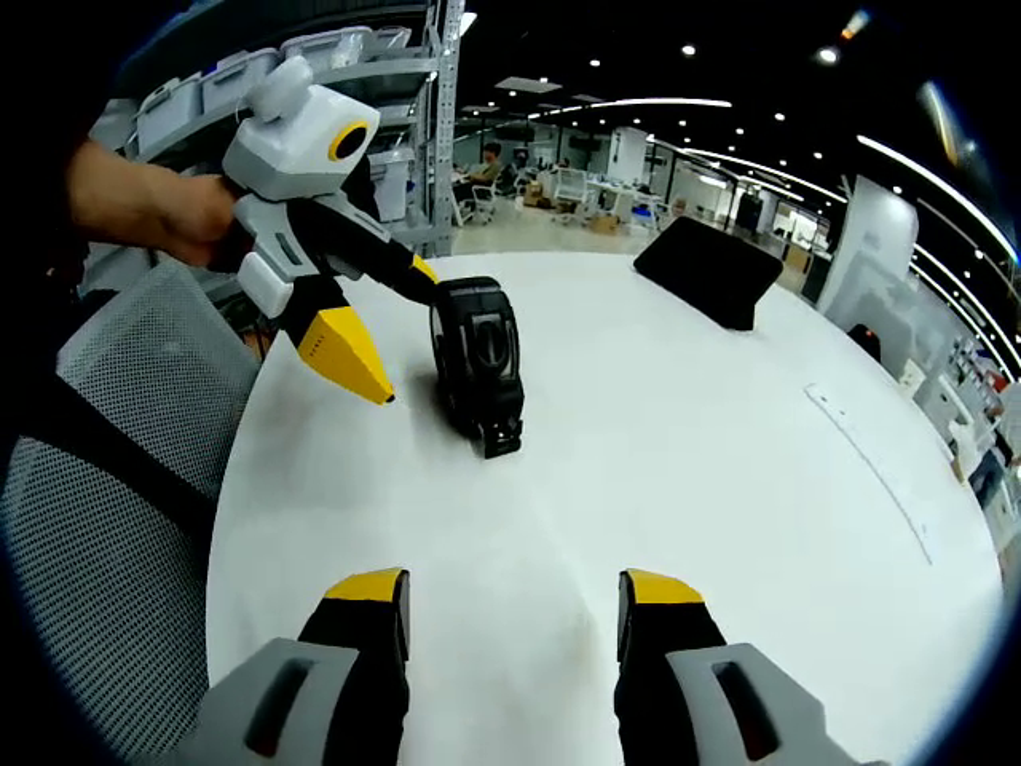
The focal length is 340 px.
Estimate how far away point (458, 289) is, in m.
0.201
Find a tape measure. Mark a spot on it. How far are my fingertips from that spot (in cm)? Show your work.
Where the fingertips would meet: pixel (525, 559), depth ~ 12.5 cm
Tape measure: pixel (477, 364), depth ~ 19.3 cm
Ahead = object depth - fingertip depth = 19.3 - 12.5 = 6.8 cm
Right of the fingertips ~ -2.6 cm
Down from the fingertips ~ -8.5 cm
Total distance = sqrt(ahead**2 + right**2 + down**2) = sqrt(6.8**2 + (-2.6)**2 + (-8.5)**2) = 11.2 cm
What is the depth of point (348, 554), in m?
0.150
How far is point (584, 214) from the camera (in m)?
3.880
